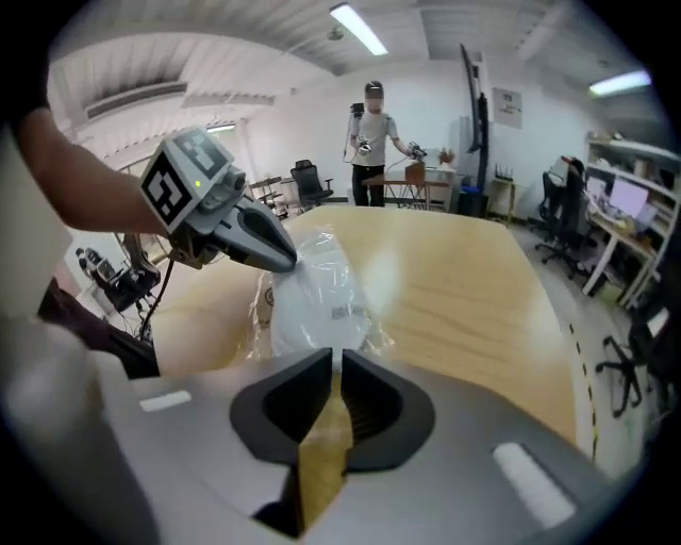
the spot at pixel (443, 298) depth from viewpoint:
17.0 centimeters.
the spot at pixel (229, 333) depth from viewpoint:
16.6 centimeters.
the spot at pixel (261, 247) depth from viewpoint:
15.3 centimeters.
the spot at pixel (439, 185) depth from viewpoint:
88.1 centimeters.
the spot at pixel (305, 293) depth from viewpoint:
16.0 centimeters.
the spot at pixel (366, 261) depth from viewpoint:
25.5 centimeters.
